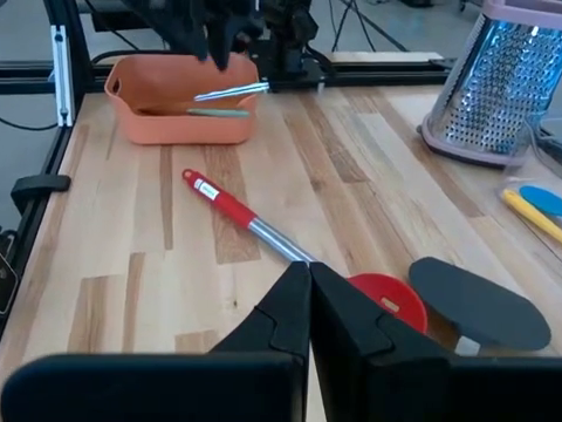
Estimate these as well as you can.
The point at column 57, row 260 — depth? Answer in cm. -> 37.5
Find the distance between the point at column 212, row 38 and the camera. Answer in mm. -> 490
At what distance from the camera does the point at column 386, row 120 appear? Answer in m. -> 0.658
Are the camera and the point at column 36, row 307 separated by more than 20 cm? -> Yep.
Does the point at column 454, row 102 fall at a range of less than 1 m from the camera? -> Yep.
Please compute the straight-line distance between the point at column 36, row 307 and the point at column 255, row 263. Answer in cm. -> 20.5
